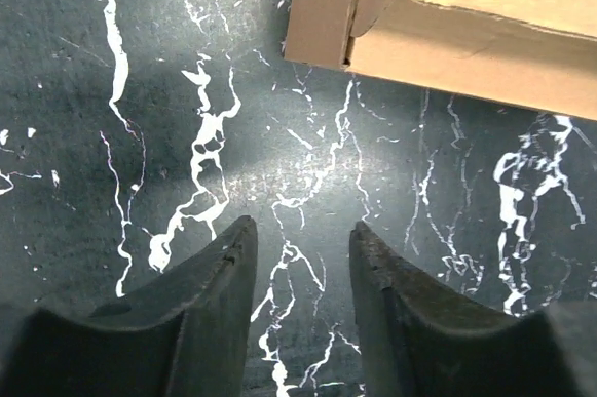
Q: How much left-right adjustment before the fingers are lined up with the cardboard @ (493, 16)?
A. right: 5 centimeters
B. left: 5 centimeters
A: A
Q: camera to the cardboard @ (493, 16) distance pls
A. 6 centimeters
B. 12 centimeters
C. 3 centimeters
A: B
